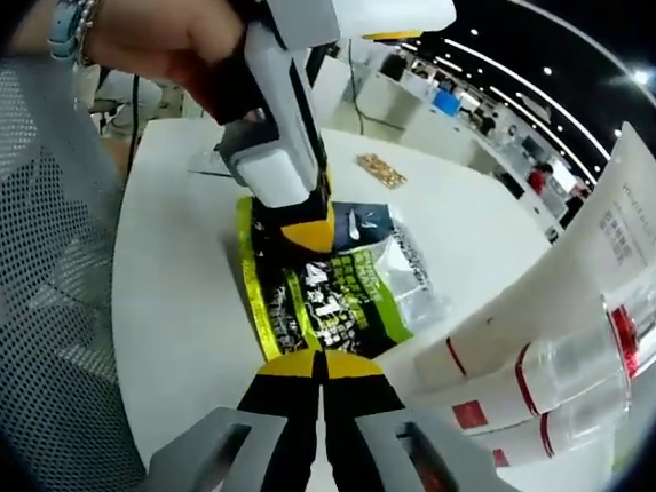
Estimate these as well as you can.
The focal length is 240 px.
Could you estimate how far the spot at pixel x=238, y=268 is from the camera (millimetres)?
142 millimetres.
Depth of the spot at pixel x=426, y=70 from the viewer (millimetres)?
3728 millimetres.
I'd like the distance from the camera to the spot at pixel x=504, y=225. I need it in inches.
16.8 inches.
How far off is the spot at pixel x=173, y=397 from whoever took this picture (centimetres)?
8.0 centimetres.
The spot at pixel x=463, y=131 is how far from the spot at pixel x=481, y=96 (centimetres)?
323.2 centimetres.
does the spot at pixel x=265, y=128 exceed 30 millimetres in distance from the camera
Yes.
